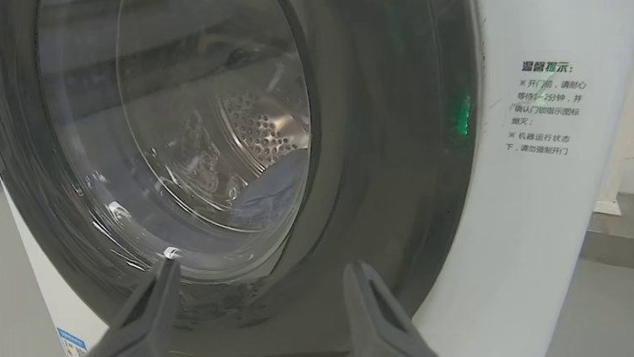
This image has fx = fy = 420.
Which has the larger distance to the camera, pixel (526,62) or pixel (69,250)?
Pixel (69,250).
What's the distance from my viewpoint to pixel (446,98)? A rough figure will do.
20 cm.
I'd like to know which is nearer the camera: pixel (448,336) or pixel (435,204).
Pixel (435,204).
From the camera's point of view, is pixel (631,313) more than 52 cm away?
Yes.
Please compute the straight-line distance between pixel (435,204) and pixel (69,250). A rough figure will do.
36 cm.
depth from camera for pixel (105,37)
A rough figure will do.
37 cm.
Roughly how far is pixel (526,62) from pixel (105,37) in the actual scene? A rough figure will do.
33 cm.
